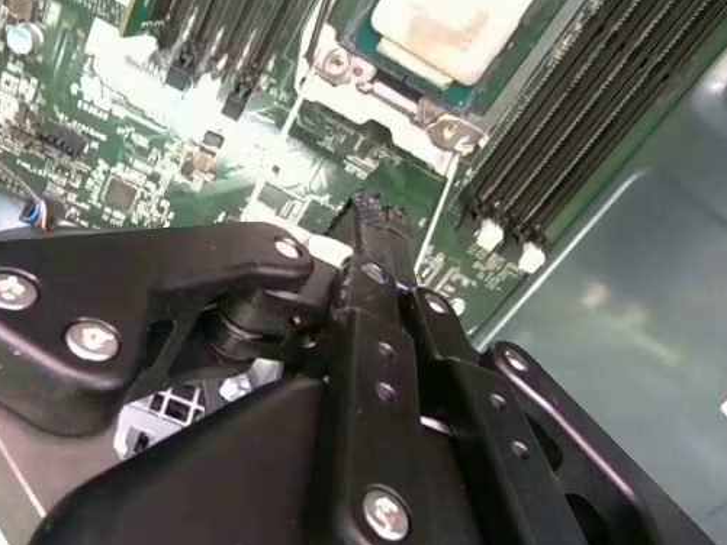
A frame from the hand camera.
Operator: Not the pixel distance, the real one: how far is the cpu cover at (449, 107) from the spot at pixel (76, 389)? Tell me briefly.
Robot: The distance is about 17.0cm.
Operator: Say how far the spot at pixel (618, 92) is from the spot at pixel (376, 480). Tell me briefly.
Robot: That's roughly 18.8cm.
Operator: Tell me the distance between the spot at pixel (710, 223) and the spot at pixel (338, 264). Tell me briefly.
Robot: Around 12.1cm.
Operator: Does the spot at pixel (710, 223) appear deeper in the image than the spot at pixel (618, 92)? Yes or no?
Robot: No
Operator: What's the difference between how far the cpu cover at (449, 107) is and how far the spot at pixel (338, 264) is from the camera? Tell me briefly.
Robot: I'd say 7.0cm.
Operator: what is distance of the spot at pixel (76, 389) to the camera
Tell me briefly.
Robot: About 6.2cm.
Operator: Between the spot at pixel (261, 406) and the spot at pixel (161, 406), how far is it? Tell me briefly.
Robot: Roughly 13.8cm in a straight line.
